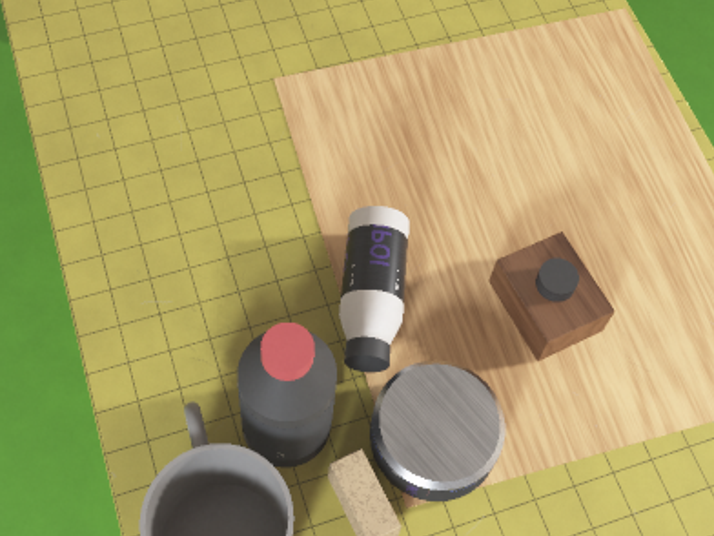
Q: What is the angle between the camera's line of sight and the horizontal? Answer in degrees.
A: 63 deg
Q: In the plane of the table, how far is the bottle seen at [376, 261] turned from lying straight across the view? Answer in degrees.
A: 85 deg
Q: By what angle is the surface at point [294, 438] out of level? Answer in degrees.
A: 90 deg
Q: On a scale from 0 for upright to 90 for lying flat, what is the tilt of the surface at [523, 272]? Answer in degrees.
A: 90 deg
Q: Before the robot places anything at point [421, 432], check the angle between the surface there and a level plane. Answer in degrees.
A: 0 deg
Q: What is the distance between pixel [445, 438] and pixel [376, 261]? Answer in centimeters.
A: 12.6 cm
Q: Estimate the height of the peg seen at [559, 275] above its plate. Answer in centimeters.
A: 1.3 cm
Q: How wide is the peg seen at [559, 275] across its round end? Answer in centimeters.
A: 2.7 cm
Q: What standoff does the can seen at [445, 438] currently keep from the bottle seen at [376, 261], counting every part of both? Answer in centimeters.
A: 0.9 cm
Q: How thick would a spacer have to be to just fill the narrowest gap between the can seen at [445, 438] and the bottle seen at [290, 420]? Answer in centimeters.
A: 2.6 cm
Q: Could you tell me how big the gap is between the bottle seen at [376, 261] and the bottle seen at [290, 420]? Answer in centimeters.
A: 2.1 cm
